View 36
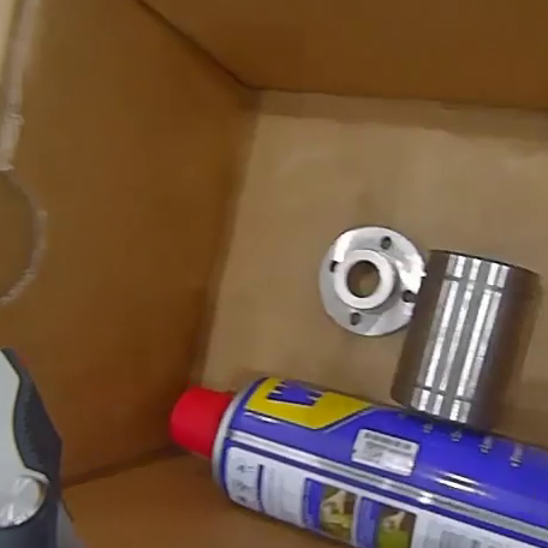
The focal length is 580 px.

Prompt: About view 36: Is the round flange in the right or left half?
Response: Right.

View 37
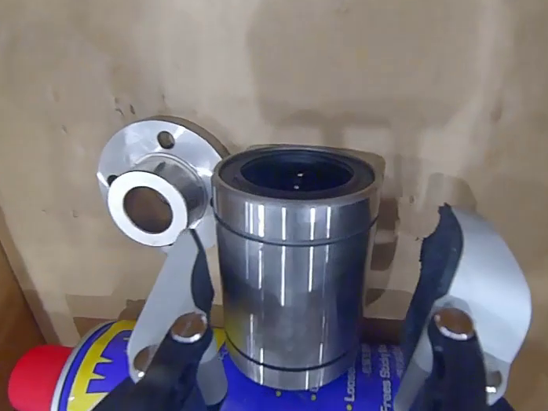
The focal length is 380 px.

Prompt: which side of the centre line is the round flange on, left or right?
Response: Left.

